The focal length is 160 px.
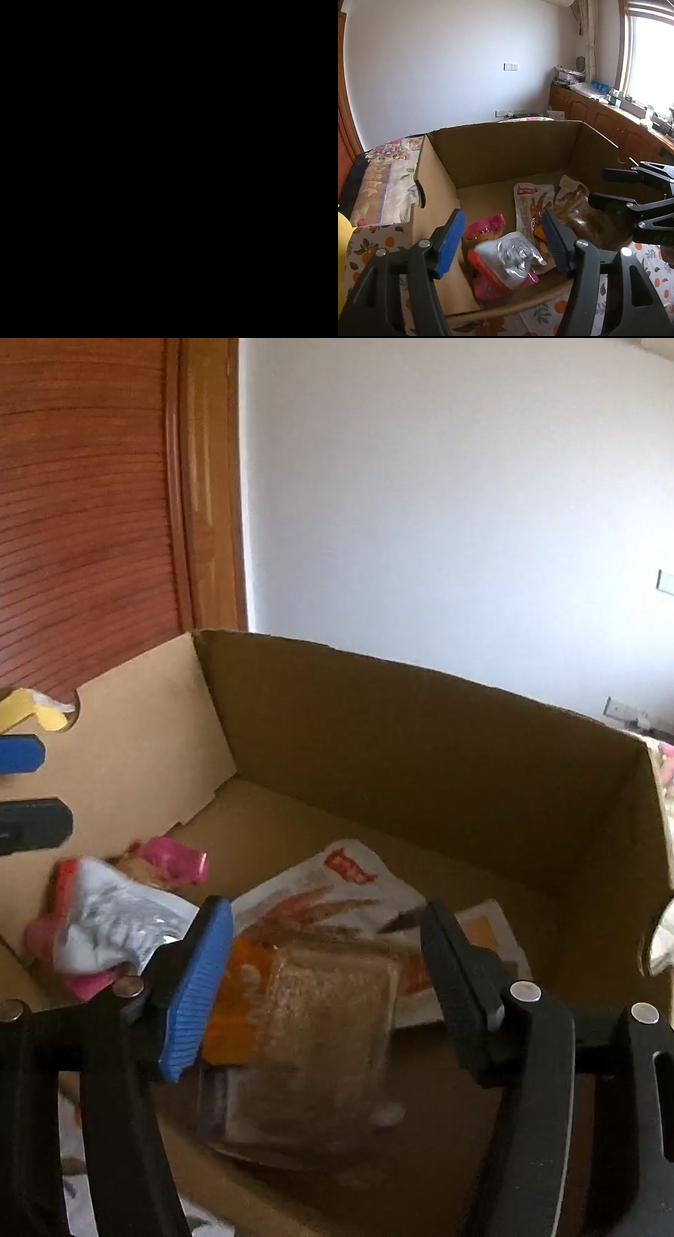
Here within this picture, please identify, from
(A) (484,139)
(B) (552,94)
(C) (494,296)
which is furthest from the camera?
(B) (552,94)

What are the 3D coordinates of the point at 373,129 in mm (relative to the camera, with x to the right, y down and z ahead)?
(-1574, -465, 1355)

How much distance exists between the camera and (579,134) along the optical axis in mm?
311

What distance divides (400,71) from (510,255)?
1.847 m

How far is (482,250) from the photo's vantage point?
0.160m

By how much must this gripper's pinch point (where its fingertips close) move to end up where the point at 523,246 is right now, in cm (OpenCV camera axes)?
(2.4, 5.8, 4.8)

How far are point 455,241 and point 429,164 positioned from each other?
0.427ft

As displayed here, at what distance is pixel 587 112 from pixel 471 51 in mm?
1404

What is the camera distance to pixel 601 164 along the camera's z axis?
0.874 feet

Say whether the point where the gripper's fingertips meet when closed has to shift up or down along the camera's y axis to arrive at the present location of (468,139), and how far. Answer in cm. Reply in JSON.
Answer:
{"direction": "up", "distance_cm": 8.3}

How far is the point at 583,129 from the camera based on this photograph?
0.300 meters

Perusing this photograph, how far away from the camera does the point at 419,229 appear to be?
108 mm

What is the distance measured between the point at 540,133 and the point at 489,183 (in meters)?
0.139

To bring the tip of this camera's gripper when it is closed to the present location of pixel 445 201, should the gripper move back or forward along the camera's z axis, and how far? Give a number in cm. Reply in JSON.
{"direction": "forward", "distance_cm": 7.3}

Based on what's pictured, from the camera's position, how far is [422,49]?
110.9 centimetres

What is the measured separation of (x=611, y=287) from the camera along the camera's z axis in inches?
1.88

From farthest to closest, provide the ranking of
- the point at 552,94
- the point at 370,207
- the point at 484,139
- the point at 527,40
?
the point at 552,94
the point at 527,40
the point at 370,207
the point at 484,139

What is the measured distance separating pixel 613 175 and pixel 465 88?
5.803 ft

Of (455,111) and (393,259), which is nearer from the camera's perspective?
(393,259)

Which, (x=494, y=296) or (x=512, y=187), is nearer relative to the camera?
(x=494, y=296)

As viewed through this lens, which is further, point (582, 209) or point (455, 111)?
point (455, 111)

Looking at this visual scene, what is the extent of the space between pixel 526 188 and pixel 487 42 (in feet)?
5.752

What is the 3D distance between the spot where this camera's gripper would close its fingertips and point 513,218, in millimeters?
135

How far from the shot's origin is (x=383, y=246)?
0.180 metres

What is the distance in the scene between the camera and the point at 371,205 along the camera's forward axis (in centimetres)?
45.4

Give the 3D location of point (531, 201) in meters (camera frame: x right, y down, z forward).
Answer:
(0.044, 0.058, 0.264)

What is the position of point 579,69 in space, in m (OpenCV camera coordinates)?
(1.035, -1.377, 1.737)
